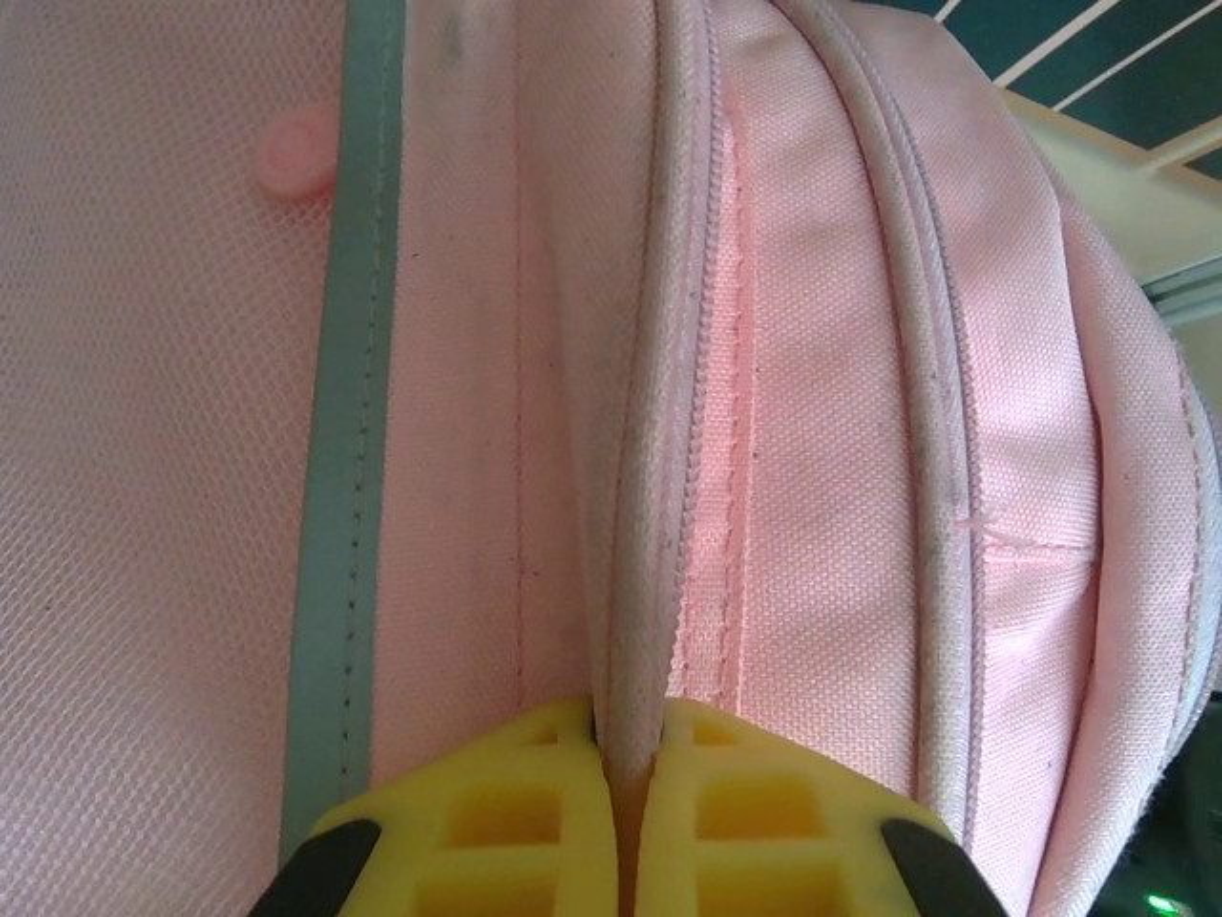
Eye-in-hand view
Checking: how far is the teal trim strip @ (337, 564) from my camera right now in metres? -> 0.093
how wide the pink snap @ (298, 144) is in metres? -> 0.010
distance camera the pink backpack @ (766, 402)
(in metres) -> 0.110
